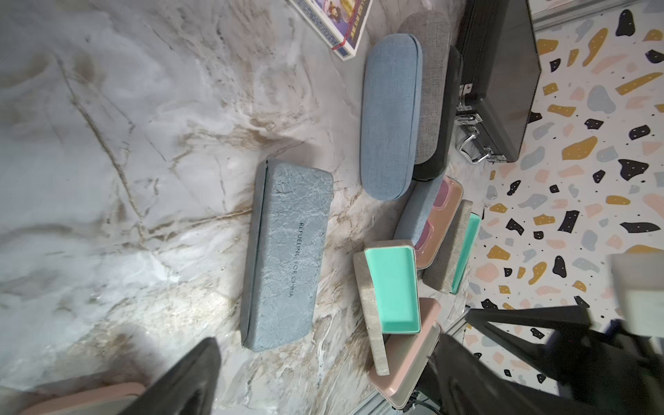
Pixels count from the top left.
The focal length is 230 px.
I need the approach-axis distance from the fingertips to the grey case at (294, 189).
12.2 centimetres.
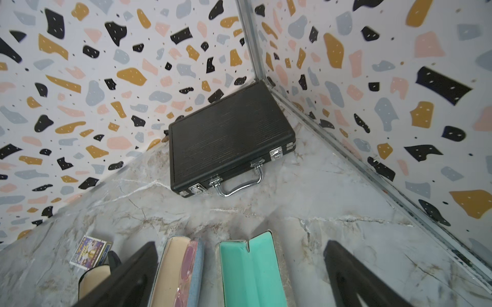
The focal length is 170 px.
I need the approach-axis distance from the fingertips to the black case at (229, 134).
32.1 centimetres.
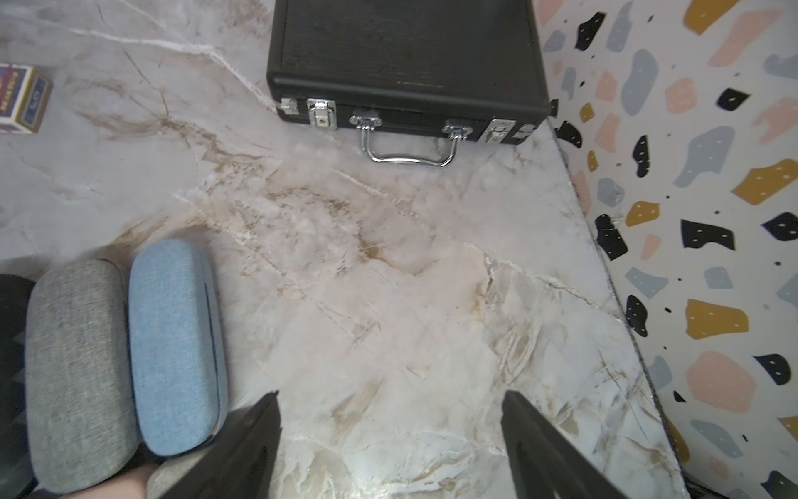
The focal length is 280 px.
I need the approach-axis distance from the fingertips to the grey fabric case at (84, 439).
5.8 centimetres.
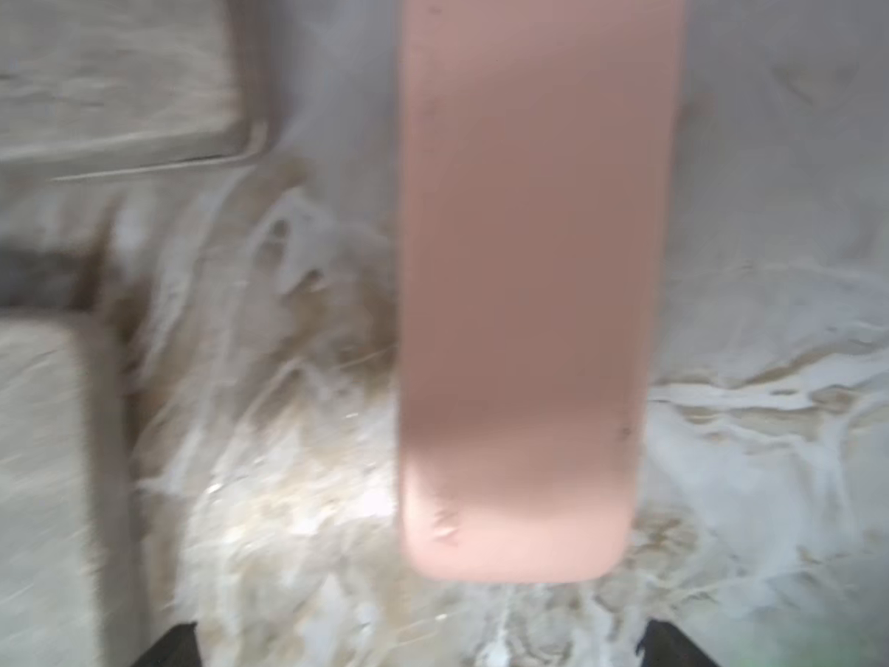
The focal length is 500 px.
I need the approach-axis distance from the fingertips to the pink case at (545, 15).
7.8 centimetres.
